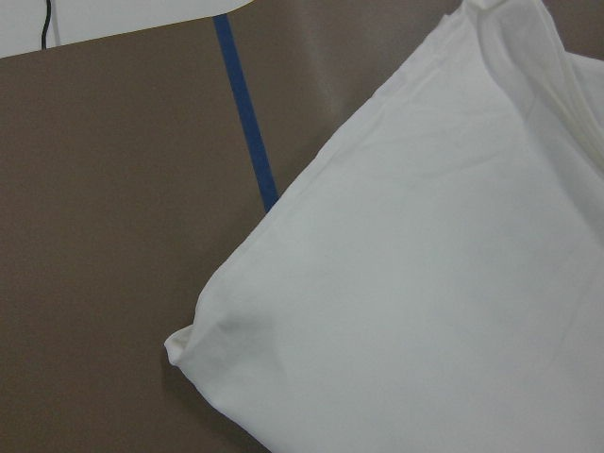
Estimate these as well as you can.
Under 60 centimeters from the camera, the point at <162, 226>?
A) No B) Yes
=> B
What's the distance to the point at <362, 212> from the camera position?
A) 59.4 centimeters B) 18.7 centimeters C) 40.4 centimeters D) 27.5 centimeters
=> D
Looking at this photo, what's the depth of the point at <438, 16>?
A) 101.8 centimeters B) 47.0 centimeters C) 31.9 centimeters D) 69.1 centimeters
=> C
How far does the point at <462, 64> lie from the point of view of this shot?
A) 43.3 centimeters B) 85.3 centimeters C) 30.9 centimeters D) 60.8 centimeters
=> C
